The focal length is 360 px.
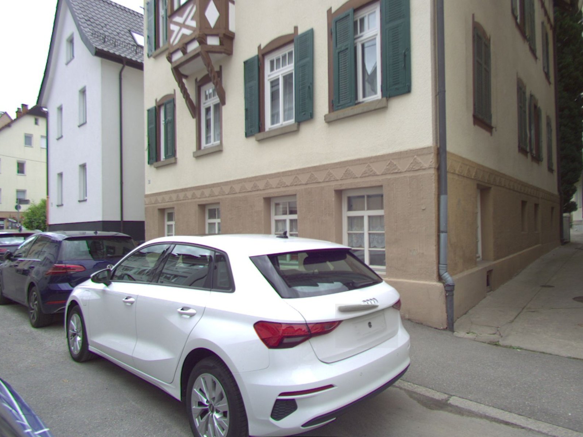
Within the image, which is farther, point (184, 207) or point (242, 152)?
point (184, 207)

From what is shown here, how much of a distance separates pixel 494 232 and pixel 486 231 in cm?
28

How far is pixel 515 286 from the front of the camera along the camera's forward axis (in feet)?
23.6

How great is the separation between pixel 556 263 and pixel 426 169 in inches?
269

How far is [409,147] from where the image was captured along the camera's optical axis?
5302mm

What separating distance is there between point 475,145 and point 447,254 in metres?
2.55

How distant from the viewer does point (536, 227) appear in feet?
34.3

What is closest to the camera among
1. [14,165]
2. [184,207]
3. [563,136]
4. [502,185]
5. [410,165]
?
[410,165]

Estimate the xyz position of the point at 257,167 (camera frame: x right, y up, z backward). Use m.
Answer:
(-0.73, 1.05, -7.69)

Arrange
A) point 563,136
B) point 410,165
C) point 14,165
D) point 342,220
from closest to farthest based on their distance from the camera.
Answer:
point 410,165
point 342,220
point 563,136
point 14,165

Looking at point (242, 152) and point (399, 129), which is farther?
point (242, 152)

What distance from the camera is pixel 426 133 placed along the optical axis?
203 inches

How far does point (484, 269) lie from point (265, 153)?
468 centimetres

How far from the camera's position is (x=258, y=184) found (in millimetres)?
7651

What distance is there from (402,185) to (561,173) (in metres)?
12.1

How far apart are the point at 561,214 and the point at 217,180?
1323 cm

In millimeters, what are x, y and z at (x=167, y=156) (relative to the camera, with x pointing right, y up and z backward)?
(-3500, 1692, -10313)

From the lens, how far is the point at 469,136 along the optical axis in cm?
626

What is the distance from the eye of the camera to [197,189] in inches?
365

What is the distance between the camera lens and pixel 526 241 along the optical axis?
9.33 meters

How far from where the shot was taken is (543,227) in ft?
35.8

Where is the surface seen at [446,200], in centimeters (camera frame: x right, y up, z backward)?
(218, 25, -504)

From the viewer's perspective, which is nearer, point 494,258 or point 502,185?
point 494,258
